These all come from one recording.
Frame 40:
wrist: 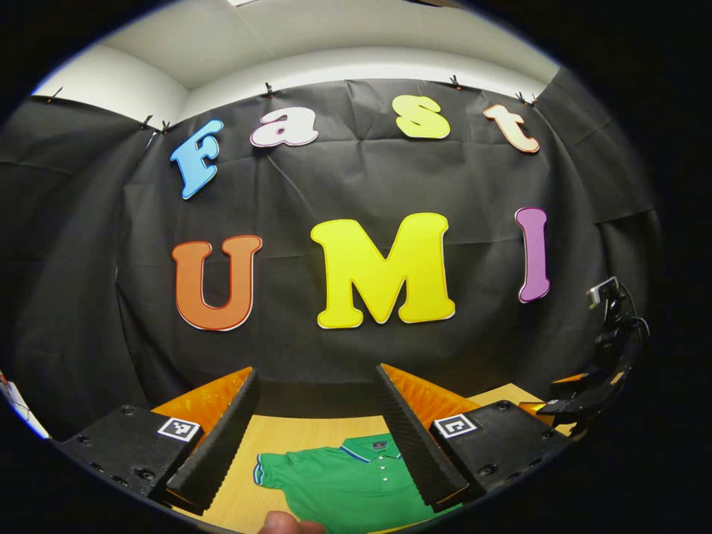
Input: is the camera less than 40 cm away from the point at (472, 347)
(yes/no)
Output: No
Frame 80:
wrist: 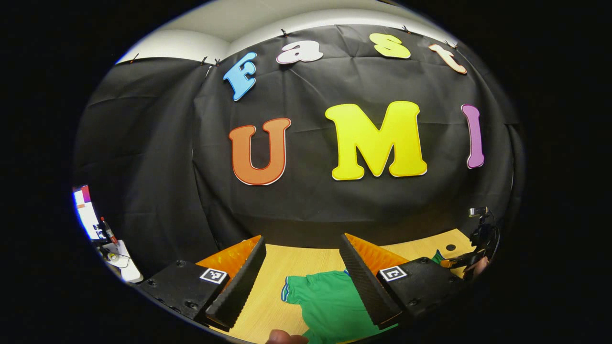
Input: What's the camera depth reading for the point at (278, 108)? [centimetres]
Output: 54.9 cm
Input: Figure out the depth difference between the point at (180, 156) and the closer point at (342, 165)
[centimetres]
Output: 8.8 cm
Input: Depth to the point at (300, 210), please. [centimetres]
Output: 53.4 cm
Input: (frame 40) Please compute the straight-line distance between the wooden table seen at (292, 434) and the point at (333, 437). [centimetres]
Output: 10.4 cm
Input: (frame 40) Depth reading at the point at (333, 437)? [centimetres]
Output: 44.5 cm
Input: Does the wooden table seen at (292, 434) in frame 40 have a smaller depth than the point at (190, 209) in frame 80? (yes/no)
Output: Yes
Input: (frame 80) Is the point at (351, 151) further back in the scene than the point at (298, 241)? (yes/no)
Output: No
